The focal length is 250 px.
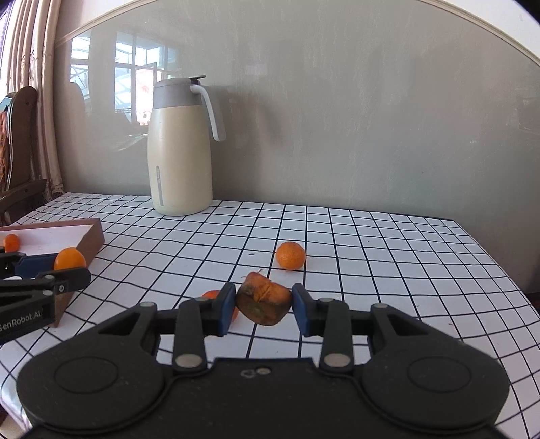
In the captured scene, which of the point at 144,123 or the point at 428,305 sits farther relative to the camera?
the point at 144,123

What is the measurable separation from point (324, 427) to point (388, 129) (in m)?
0.578

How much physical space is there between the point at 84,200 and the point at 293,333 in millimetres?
672

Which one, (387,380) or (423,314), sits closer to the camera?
(387,380)

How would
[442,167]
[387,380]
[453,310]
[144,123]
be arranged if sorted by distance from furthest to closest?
[144,123] → [442,167] → [453,310] → [387,380]

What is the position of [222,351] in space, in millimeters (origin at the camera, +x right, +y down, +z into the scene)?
(-38, 115, 219)

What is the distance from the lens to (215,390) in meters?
0.048

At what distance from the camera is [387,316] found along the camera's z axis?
7.9 centimetres

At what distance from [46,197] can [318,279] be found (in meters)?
0.919

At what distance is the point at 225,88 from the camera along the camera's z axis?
0.503 meters

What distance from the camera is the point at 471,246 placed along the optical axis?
15.39 inches

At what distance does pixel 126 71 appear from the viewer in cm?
50.8

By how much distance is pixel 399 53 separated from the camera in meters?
0.396

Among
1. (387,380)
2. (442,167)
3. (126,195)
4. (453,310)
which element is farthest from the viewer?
(126,195)

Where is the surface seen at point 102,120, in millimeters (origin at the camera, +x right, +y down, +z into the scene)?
(-469, -320, 577)

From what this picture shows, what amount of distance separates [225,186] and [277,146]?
15.8 cm

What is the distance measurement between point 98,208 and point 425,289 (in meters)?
0.698

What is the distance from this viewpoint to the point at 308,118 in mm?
504

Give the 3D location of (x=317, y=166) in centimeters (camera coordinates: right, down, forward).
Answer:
(12.0, -14.2, 54.6)

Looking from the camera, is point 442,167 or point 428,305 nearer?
point 428,305

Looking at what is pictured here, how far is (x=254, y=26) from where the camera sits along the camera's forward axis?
42.8 cm

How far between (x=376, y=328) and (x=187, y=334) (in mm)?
62

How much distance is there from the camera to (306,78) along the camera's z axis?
467 mm
